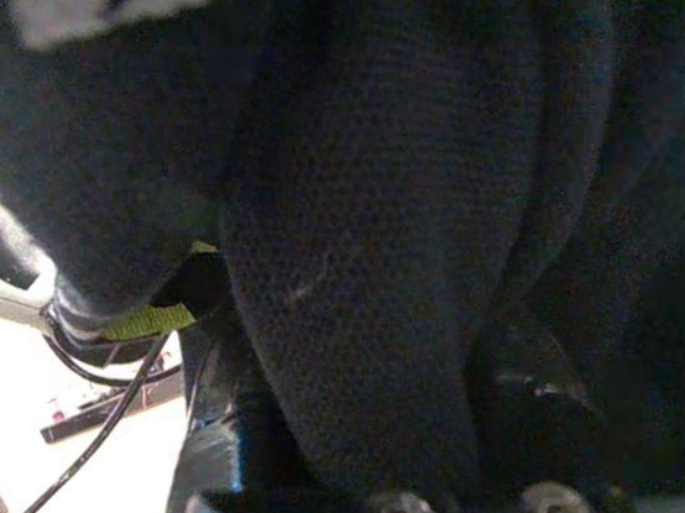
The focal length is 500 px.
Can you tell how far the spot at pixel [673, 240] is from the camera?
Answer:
about 8.1 cm
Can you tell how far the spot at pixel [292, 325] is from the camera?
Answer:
about 5.3 cm
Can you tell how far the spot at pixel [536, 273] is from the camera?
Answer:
about 6.5 cm
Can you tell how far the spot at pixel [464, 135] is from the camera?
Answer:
about 5.5 cm
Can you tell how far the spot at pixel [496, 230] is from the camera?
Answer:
about 5.8 cm
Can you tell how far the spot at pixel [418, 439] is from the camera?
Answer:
about 5.4 cm
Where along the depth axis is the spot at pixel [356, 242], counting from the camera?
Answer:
about 5.1 cm
